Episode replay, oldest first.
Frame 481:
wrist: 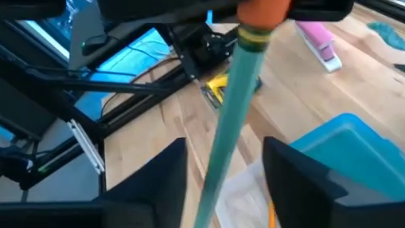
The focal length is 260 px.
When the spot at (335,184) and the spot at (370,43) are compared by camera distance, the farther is the spot at (370,43).
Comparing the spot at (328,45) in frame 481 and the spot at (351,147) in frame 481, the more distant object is the spot at (328,45) in frame 481.
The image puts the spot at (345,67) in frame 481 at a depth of 506 mm.
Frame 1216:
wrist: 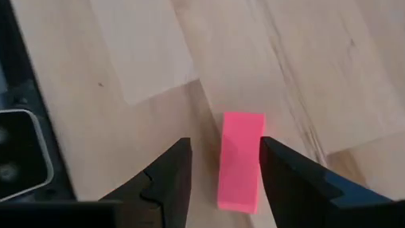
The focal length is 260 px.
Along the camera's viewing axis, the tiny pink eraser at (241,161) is 122 mm out.
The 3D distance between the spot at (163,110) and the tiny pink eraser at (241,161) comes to 49 mm.
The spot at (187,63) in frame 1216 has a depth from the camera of 135 mm.
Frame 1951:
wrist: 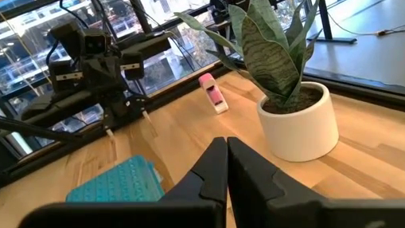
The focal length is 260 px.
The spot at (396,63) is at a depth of 2086 mm.
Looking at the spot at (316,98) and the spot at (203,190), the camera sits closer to the spot at (203,190).
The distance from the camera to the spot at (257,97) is 576 mm.
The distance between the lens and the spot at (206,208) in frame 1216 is 138 mm.
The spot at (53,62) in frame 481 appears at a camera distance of 2638 mm.
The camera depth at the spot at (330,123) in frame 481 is 440 mm.
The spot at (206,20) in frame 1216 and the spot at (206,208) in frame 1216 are 98 mm apart.
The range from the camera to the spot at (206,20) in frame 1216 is 132 mm.
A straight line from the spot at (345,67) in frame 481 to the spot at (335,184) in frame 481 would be 518 mm long.
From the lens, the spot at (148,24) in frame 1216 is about 139 mm away.
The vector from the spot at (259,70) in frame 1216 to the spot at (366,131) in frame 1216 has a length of 56 mm.
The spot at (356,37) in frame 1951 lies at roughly 2807 mm from the camera.
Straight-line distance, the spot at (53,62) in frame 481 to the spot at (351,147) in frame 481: 2907 mm.
